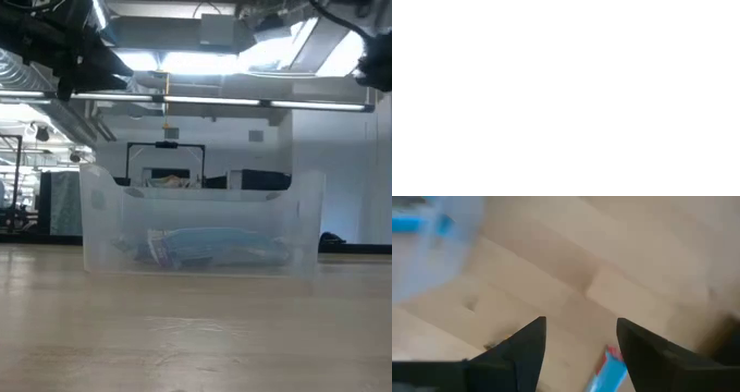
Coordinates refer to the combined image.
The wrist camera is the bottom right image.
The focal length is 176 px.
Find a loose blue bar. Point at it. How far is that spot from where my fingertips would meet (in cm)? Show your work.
Where the fingertips would meet: at (582, 323), depth: about 10.9 cm
Loose blue bar: at (609, 370), depth: about 23.0 cm
Forward = object depth - fingertip depth = 23.0 - 10.9 = 12.1 cm
Right of the fingertips: about 4.8 cm
Down from the fingertips: about 8.4 cm
Total distance = sqrt(forward^2 + right^2 + down^2) = sqrt(12.1^2 + 4.8^2 + 8.4^2) = 15.5 cm
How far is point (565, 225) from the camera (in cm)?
20.7
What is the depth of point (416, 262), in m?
0.227
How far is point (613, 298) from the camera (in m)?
0.223
